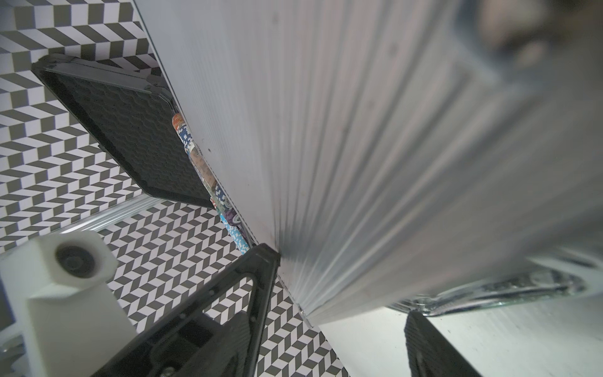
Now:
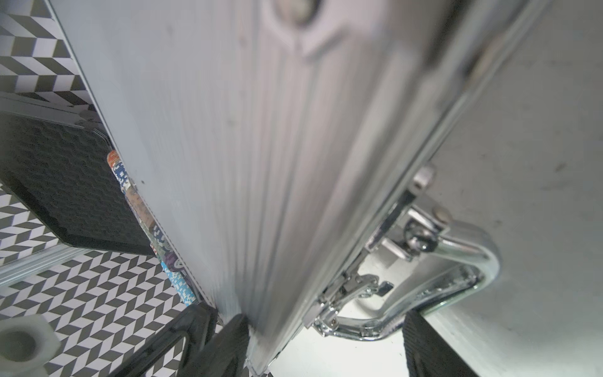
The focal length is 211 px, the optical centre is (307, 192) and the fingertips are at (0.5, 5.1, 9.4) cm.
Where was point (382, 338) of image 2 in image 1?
[433, 315]
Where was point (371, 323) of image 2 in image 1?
[423, 300]
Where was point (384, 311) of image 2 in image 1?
[438, 293]
